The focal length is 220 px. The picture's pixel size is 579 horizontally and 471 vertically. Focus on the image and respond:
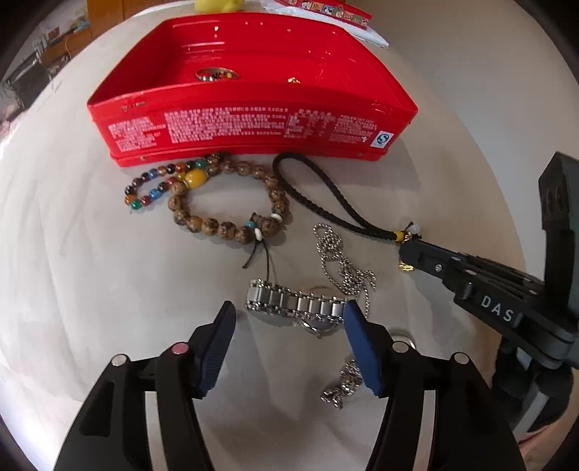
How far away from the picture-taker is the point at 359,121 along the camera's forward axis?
14.0cm

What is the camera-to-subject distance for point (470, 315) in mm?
163

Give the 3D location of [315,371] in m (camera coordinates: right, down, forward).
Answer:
(0.016, 0.078, 0.122)

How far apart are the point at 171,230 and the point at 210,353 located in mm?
88

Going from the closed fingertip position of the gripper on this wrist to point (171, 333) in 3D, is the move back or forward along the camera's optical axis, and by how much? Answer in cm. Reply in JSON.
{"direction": "back", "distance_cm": 1.9}

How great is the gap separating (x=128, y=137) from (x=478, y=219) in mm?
380

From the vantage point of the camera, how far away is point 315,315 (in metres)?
0.126

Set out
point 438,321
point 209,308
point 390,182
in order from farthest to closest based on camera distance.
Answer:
point 390,182 → point 438,321 → point 209,308

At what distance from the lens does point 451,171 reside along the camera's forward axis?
228mm

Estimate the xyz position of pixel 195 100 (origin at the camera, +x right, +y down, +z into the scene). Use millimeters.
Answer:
(-56, -86, 102)

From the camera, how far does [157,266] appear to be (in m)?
0.122

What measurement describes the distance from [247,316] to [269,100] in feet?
0.433

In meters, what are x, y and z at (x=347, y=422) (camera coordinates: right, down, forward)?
(0.040, 0.120, 0.113)

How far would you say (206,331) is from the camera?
3.49 inches

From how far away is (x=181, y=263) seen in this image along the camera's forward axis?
0.126 meters

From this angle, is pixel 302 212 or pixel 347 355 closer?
pixel 347 355

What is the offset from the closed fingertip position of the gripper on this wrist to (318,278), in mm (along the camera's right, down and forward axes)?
(19, -14, 12)

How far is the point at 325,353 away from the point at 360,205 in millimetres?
114

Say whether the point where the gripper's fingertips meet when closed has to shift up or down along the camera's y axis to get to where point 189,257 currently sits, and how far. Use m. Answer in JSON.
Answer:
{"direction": "up", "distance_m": 0.028}

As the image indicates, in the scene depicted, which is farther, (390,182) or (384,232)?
(390,182)

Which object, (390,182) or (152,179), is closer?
(152,179)

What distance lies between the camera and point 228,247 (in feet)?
0.447

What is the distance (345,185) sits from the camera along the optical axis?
17.2 centimetres

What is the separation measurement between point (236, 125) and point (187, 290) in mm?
111

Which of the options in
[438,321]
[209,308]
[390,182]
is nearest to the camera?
[209,308]

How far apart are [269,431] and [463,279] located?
0.143 metres

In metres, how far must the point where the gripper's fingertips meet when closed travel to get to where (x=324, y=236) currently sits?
0.054
